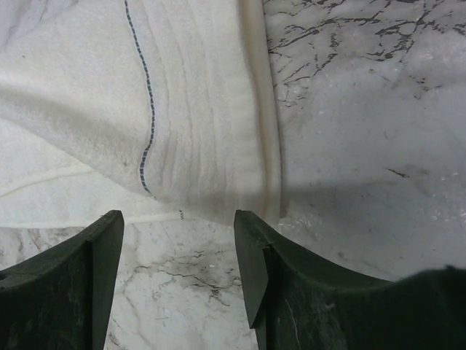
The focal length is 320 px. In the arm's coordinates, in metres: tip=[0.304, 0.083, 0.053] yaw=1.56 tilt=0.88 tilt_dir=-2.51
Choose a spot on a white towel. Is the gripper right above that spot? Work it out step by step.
White towel: pixel (113, 117)
Spot straight below the gripper: (220, 197)
Error right in the image ≈ -0.081 m
Error up in the image ≈ 0.044 m
Image right, in the arm's axes = (cos(yaw), sin(yaw)) = (cos(1.56), sin(1.56)) = (0.011, 1.000)
Image up, in the arm's axes = (-sin(yaw), cos(yaw)) = (-1.000, 0.011)
Move = error right × image right + error up × image up = -0.081 × (0.011, 1.000) + 0.044 × (-1.000, 0.011) = (-0.045, -0.081) m
Target = tip + move = (0.304, 0.083) + (-0.045, -0.081) = (0.259, 0.002) m
Length of the move = √((-0.045)² + (-0.081)²) = 0.093 m
Lined up (within 0.02 m)? 0.093 ≥ 0.02, so no
